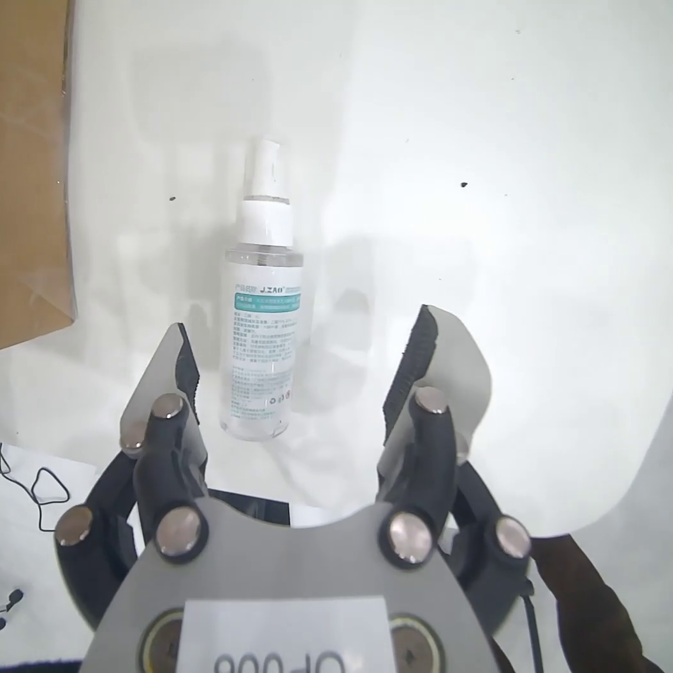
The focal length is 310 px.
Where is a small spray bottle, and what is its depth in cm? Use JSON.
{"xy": [262, 269], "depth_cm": 14.5}
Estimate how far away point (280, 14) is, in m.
0.136
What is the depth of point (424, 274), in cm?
15.8
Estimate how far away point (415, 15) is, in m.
0.128
